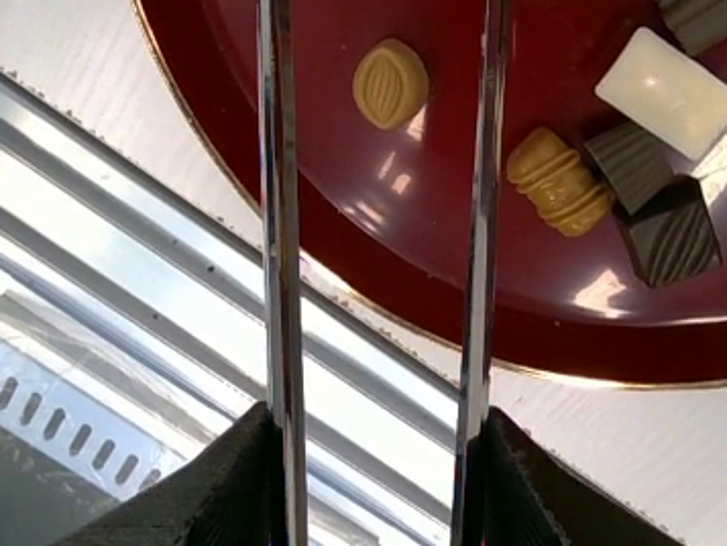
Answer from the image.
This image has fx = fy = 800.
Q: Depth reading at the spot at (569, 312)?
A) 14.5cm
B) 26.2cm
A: B)
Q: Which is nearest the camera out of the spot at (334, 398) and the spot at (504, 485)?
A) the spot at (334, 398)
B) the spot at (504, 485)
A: B)
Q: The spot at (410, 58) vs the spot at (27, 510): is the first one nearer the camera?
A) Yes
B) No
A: A)
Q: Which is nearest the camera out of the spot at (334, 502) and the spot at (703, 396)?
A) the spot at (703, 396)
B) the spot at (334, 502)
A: A)
